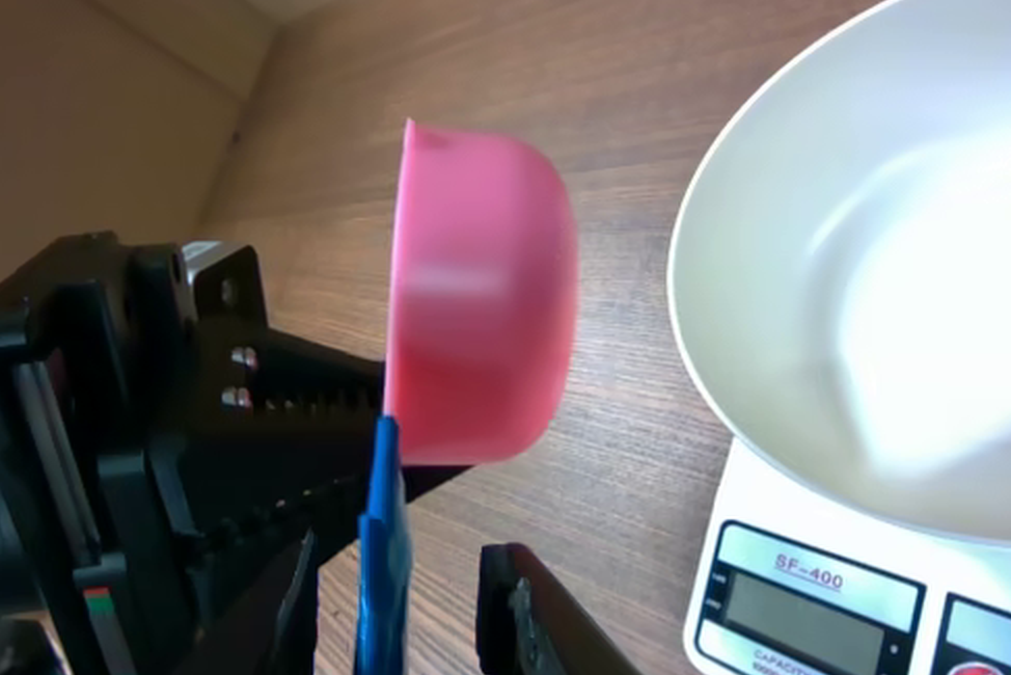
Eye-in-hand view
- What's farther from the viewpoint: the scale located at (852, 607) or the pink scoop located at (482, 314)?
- I'd go with the scale.
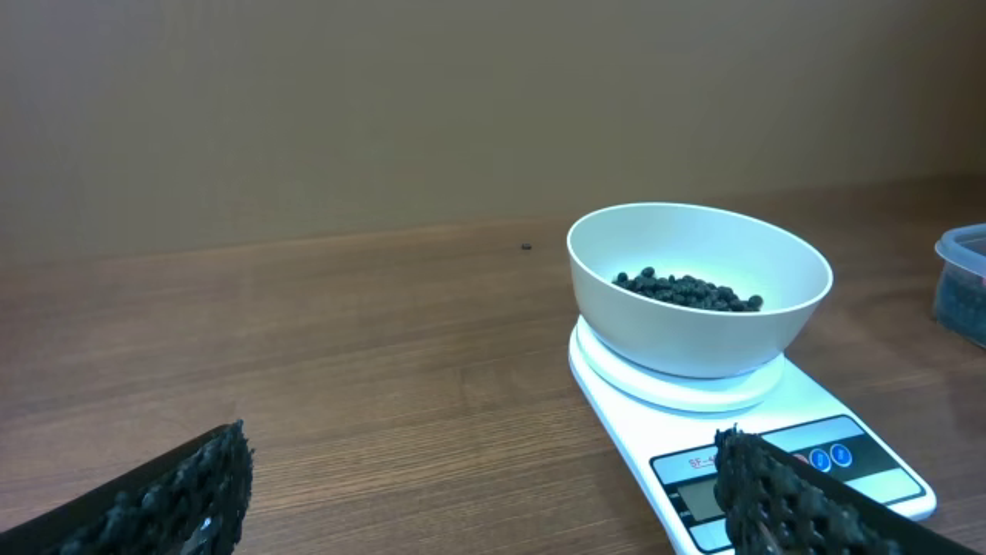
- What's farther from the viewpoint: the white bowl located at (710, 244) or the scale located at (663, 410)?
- I'd go with the white bowl.
